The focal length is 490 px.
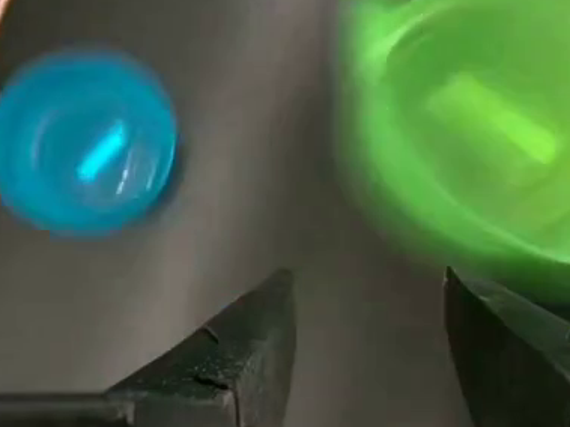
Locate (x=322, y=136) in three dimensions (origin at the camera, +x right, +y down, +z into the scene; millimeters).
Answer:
(32, -64, 406)

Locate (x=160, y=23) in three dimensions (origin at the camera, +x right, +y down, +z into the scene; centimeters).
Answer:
(-9.8, -15.2, 40.2)

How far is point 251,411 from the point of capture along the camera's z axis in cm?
6.6

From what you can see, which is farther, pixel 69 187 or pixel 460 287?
pixel 69 187

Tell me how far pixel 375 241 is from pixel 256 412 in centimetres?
34.2

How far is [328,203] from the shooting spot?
401 mm

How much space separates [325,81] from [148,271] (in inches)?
8.17

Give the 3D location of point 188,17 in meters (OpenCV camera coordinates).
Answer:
(-0.076, -0.158, 0.405)

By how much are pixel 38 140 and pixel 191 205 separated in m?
0.12

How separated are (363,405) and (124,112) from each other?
0.30m

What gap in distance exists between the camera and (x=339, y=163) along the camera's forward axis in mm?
405

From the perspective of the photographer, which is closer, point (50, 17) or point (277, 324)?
point (277, 324)

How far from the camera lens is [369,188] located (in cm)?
40.5

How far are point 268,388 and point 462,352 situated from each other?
0.04 meters

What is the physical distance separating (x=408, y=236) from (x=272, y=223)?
113mm

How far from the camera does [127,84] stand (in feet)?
1.25

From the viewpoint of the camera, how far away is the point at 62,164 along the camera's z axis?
38.3 centimetres

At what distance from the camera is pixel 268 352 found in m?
0.07

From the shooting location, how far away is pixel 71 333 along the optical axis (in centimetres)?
37.7

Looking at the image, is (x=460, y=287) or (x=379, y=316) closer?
(x=460, y=287)

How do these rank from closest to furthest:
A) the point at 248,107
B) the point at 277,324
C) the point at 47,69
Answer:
the point at 277,324
the point at 47,69
the point at 248,107

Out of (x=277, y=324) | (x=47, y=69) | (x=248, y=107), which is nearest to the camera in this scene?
(x=277, y=324)

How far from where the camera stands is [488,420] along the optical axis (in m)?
0.08
